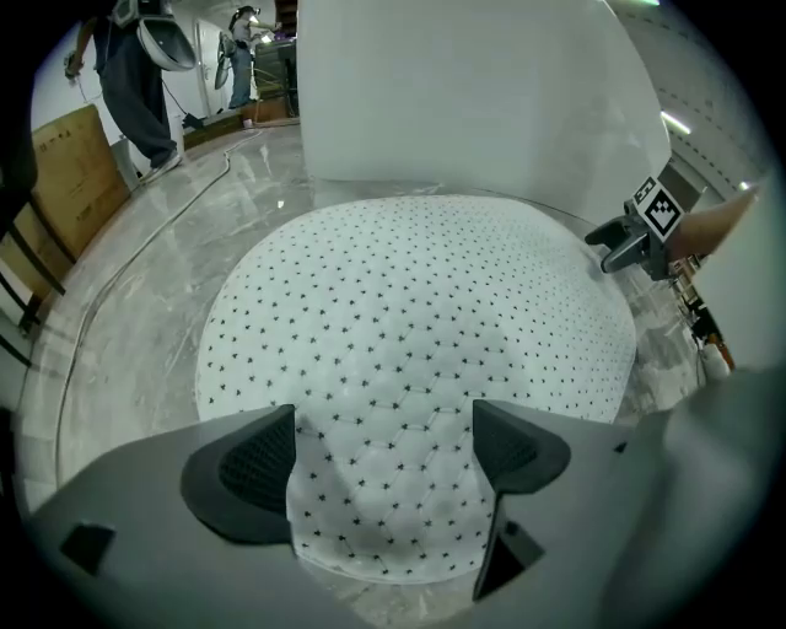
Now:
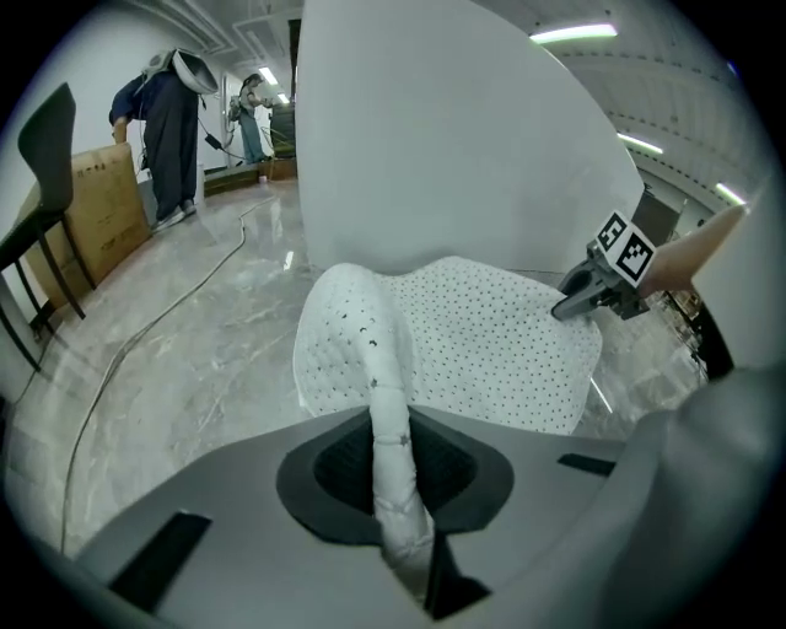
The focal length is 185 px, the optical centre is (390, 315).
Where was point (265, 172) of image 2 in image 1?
[250, 116]
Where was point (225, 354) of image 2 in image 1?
[201, 273]
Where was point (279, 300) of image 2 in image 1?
[270, 209]
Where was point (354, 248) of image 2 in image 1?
[363, 149]
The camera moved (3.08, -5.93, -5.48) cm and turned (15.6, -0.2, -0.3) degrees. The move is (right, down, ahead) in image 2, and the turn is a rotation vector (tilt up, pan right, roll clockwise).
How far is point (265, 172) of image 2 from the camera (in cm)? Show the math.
Match in image 1: (250, 116)
Lens distortion: too large to triangulate
Estimated depth ≈ 193.5 cm
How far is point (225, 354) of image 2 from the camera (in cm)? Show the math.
Match in image 1: (201, 273)
Lens distortion: too large to triangulate
Estimated depth ≈ 20.5 cm
